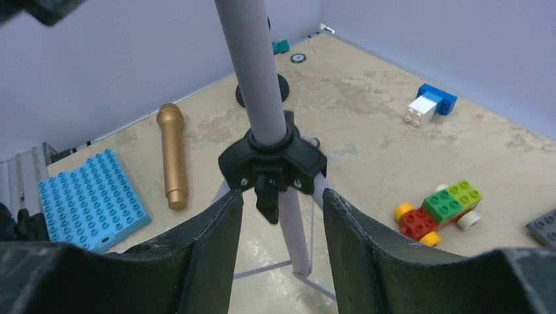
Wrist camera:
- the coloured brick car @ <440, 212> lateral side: right
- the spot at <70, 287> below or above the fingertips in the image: below
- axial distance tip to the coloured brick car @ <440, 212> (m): 0.106
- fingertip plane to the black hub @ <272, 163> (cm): 2.4
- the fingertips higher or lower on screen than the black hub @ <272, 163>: lower
